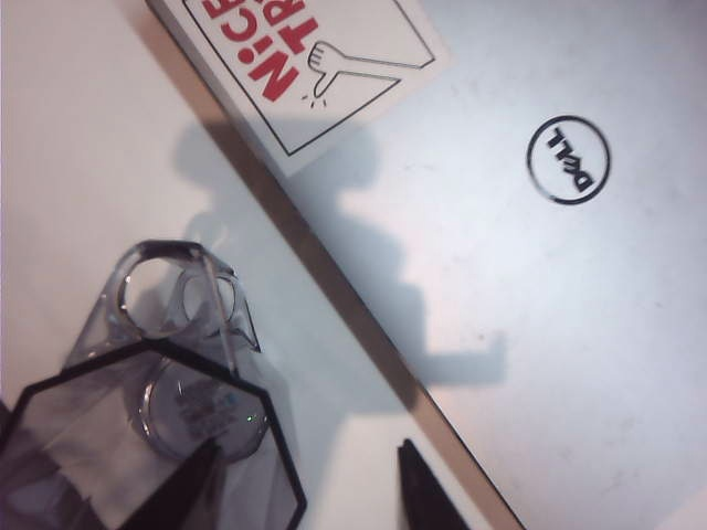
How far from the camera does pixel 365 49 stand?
21.7cm

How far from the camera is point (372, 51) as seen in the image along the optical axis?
0.712ft

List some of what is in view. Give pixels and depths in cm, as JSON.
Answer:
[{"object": "laptop", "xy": [529, 254], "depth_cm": 22.5}, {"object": "cup", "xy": [154, 431], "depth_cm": 22.4}]

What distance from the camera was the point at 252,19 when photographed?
211 millimetres

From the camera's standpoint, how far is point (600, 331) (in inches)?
9.02

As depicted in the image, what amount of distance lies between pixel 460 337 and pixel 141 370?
0.14 metres

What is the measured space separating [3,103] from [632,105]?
28.0 cm

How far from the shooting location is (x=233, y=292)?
0.736 ft

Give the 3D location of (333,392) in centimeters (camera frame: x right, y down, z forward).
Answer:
(-1.2, 6.0, 23.4)

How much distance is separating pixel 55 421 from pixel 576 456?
8.14 inches

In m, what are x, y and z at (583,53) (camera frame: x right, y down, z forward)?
(0.102, -0.095, 0.229)

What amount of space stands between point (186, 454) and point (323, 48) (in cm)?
18.8

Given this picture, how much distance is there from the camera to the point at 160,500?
79 mm

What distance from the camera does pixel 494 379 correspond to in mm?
223

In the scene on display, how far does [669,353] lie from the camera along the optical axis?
9.18 inches
